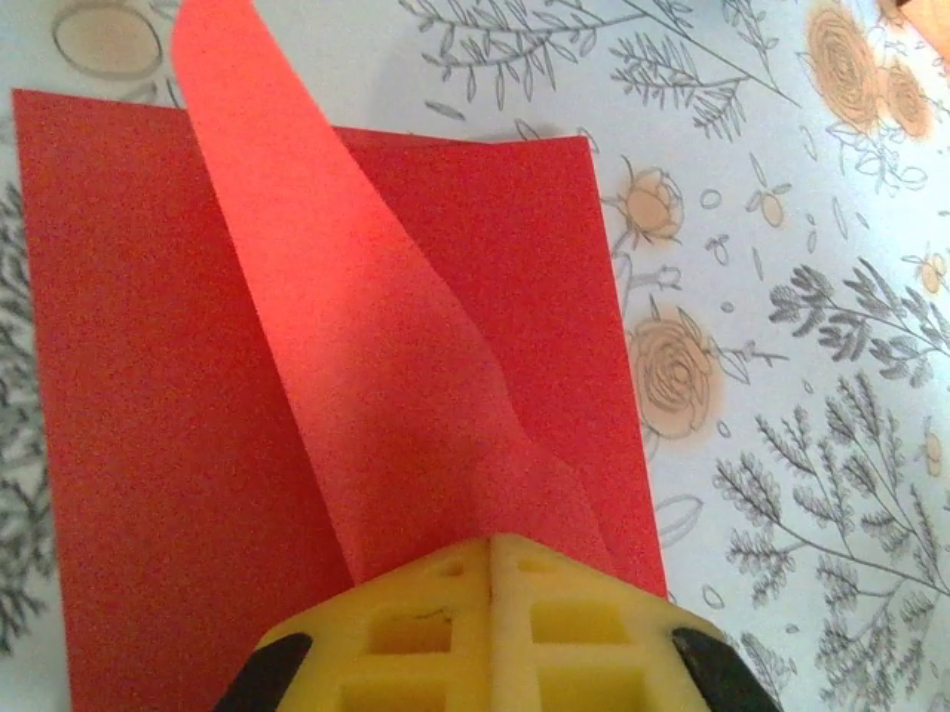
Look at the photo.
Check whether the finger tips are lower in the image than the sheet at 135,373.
yes

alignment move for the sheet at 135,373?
left by 46mm, up by 38mm

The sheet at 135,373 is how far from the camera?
74mm

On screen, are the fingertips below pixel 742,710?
no

